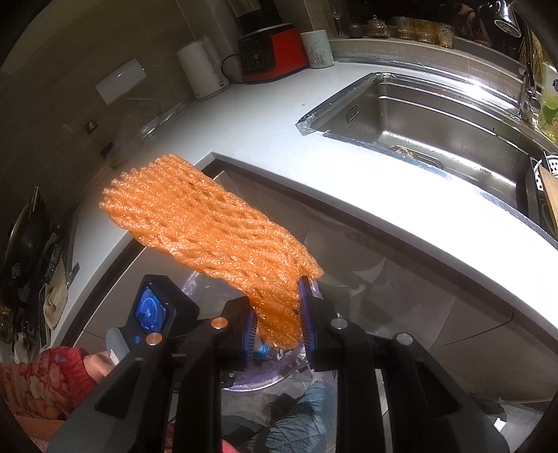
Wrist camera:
> Which one is closer to the lens, the kettle at pixel (x=202, y=70) or the white countertop at pixel (x=348, y=167), in this image?
the white countertop
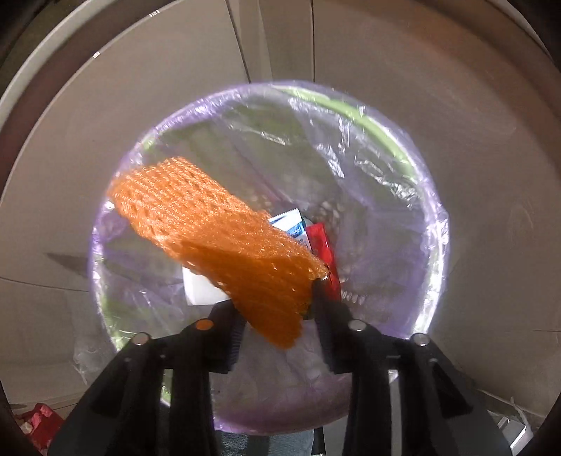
> Which one is closer to the lens, the lined bin at pixel (x=433, y=225) or the spot at pixel (x=329, y=205), in this image?
the lined bin at pixel (x=433, y=225)
